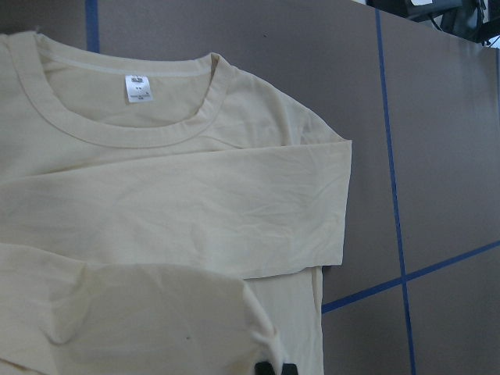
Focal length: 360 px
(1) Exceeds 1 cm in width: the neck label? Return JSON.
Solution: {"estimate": true}
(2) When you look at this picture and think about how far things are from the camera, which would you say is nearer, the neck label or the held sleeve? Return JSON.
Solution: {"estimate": "held sleeve"}
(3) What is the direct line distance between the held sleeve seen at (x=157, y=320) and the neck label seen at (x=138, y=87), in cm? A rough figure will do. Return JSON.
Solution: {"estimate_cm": 20}
